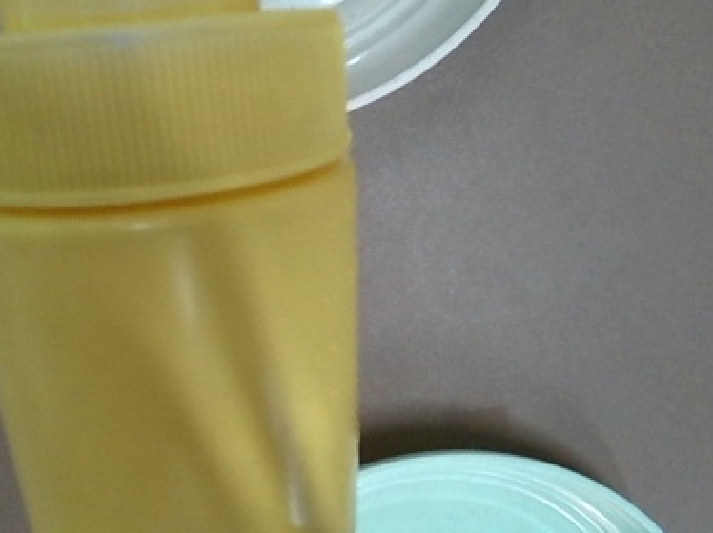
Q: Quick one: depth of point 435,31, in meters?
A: 0.221
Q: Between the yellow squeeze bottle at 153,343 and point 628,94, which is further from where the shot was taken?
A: point 628,94
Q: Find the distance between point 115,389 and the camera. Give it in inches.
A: 3.2
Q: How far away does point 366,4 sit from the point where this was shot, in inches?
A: 9.0
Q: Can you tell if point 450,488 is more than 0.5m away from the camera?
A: nope
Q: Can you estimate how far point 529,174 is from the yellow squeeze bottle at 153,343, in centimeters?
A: 19.9
